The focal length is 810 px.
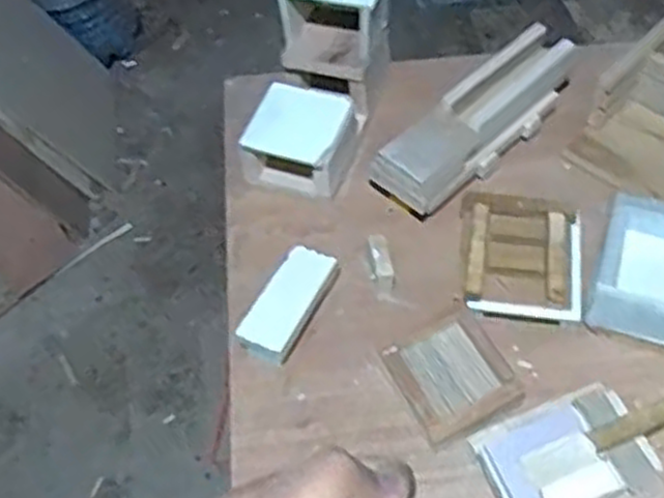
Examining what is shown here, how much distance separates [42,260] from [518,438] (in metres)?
1.268

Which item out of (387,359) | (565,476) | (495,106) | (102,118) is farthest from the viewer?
(102,118)

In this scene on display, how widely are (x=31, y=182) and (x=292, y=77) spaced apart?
89.2 cm

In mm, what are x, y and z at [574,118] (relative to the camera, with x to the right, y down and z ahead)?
(303, -163, 988)

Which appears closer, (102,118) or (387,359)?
(387,359)

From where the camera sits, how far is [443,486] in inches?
29.50

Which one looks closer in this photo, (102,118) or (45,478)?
(45,478)

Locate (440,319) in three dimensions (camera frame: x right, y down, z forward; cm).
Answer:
(11.0, 7.0, 82.2)

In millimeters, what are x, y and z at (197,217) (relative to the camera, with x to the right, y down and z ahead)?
(-292, -71, 1796)

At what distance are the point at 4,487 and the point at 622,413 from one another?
45.53 inches

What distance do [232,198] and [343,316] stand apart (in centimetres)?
20.8

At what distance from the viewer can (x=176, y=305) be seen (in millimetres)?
1700

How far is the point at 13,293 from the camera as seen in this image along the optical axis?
67.77 inches

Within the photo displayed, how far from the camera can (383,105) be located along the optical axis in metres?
1.011

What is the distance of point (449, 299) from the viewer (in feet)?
2.714

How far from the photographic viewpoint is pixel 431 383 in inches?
31.36

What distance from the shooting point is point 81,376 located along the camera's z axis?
5.331 ft

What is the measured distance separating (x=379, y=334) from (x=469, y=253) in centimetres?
12.4

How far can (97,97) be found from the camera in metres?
2.035

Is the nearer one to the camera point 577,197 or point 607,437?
point 607,437

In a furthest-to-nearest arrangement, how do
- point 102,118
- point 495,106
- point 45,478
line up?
point 102,118
point 45,478
point 495,106

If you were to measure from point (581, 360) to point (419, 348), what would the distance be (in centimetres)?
16.3

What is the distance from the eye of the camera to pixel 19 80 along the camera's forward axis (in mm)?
1939
